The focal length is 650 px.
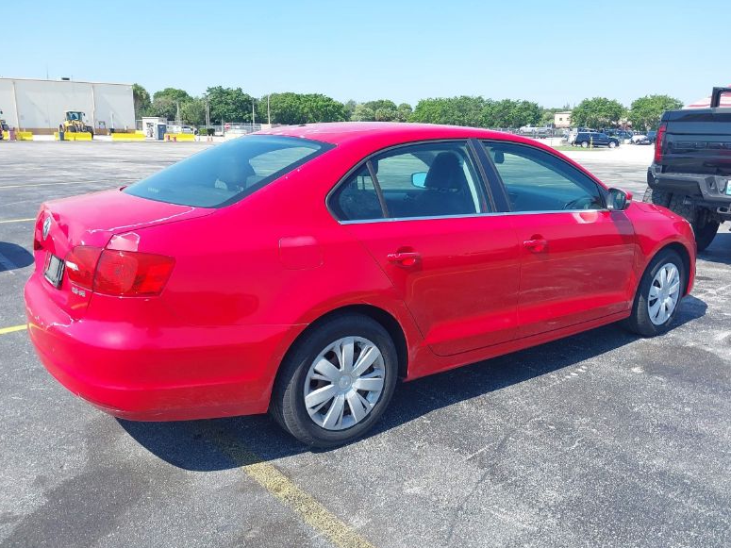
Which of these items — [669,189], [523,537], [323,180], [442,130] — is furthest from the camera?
[669,189]

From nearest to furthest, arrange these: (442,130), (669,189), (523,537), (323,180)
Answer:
(523,537)
(323,180)
(442,130)
(669,189)

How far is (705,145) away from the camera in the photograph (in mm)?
6947

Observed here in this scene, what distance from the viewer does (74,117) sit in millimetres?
67130

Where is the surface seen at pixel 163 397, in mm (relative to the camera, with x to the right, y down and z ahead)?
(-869, 532, 2799)

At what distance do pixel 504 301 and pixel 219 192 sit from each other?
69.5 inches

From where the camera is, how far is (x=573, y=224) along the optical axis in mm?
4208

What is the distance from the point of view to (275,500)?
2849 mm

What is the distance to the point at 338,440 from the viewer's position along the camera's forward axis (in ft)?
10.8

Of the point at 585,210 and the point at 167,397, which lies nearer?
the point at 167,397

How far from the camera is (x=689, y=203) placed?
24.0 feet

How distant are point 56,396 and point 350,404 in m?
1.82

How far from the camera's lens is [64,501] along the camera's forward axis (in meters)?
2.80

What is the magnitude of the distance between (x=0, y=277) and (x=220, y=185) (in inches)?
171

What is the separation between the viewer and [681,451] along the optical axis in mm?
3341

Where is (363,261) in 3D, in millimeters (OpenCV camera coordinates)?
(-9, -60, 3181)

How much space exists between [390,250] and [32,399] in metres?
2.28

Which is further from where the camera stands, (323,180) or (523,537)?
(323,180)

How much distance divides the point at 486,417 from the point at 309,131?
1921mm

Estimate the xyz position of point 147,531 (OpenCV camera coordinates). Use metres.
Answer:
(-0.88, 1.04, 2.61)

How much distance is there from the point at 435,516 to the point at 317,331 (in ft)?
3.21

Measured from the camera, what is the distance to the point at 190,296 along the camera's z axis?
274 centimetres
